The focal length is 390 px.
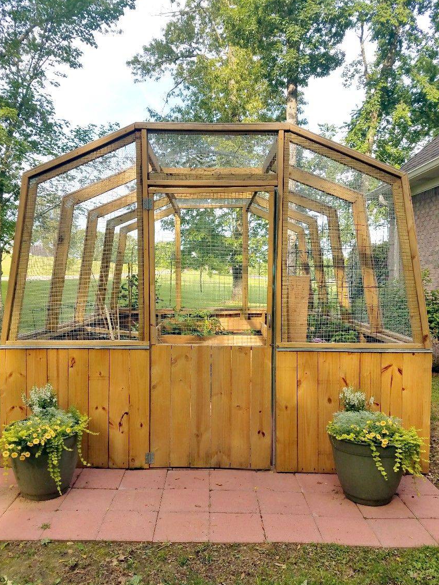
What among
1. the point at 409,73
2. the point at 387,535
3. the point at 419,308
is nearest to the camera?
the point at 387,535

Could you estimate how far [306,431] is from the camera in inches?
121

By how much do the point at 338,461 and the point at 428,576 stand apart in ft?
2.62

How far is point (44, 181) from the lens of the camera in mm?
3133

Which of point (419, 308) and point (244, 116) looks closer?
point (419, 308)

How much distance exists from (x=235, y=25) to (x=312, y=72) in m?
2.96

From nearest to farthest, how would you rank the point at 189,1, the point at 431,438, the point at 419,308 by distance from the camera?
the point at 419,308
the point at 431,438
the point at 189,1

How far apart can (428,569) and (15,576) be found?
215cm

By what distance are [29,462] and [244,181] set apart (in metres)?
2.52

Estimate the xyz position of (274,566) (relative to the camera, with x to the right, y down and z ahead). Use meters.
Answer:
(0.29, 1.46, 2.07)

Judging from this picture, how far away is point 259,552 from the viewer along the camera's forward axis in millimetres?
2181

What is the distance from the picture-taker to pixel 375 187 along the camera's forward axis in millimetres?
3128

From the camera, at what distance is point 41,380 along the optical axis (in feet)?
10.2

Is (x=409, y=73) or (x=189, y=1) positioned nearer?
(x=409, y=73)

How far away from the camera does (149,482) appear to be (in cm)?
292

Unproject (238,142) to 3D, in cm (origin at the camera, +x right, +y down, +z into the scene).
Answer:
(16, -122, 320)

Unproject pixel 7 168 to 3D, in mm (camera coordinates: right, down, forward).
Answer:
(-4341, -2533, 7986)

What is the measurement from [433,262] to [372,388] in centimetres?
540

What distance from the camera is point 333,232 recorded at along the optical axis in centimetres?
313

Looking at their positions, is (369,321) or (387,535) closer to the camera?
(387,535)

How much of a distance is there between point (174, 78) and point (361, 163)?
15.0m

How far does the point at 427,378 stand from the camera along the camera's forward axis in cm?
306

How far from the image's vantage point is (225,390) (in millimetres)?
3130
